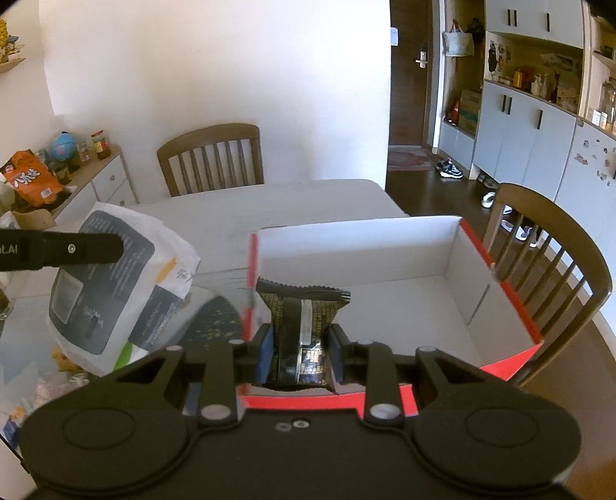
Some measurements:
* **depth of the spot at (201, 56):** 90.8 centimeters.
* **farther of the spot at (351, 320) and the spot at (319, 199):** The spot at (319, 199).
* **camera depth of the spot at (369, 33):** 90.2 centimeters.
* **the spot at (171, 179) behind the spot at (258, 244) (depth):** 78.6 centimeters.
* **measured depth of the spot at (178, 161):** 112.1 centimeters.
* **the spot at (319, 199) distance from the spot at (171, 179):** 82.5 centimeters.
